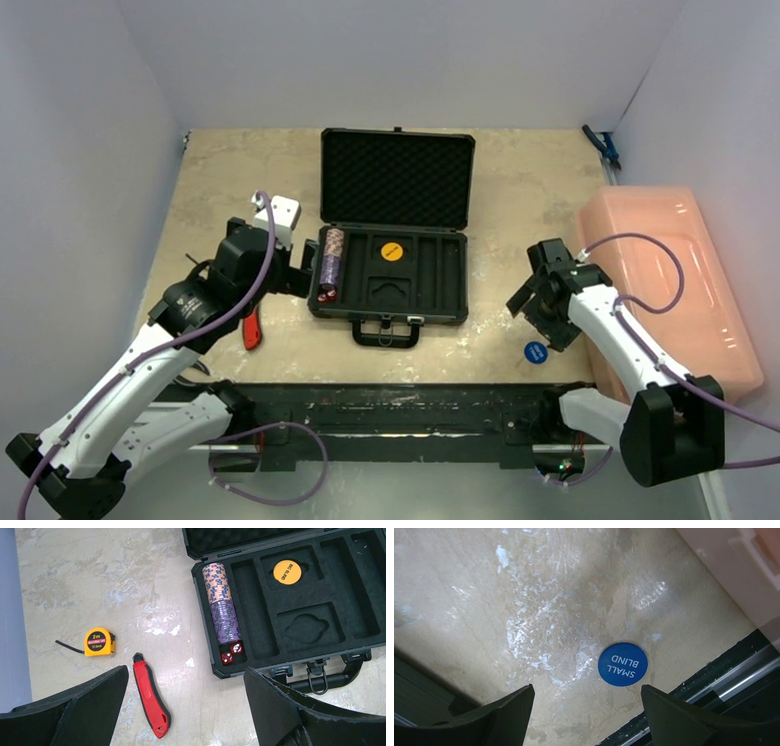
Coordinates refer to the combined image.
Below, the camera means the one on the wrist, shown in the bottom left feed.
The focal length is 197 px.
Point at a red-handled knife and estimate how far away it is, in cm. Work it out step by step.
Pixel: (151, 703)
Opposite edges: (133, 656), (166, 733)
Size in pixels = √((166 − 133)² + (733 − 656)²) = 84 px
Physical size ≈ 15.4 cm
Distance = focal length × physical size ÷ size in pixels = 197 × 15.4 ÷ 84 = 36.1 cm
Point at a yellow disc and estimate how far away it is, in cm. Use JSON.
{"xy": [287, 572], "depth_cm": 34.7}
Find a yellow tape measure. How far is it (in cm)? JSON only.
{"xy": [96, 641], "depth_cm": 38.2}
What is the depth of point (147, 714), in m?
0.351
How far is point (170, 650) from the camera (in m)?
0.384
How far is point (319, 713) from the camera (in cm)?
6.4
